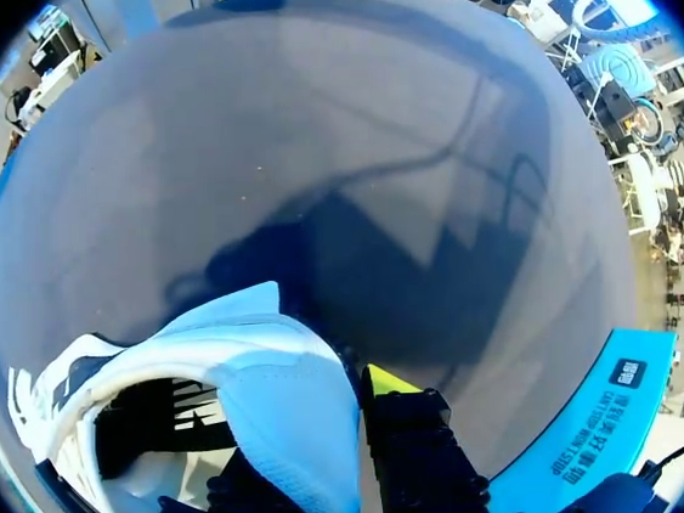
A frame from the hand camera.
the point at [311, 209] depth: 6.3 in.
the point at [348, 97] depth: 6.8 in.
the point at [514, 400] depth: 6.9 in.
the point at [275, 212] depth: 6.1 in.
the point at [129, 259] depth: 5.2 in.
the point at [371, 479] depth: 5.6 in.
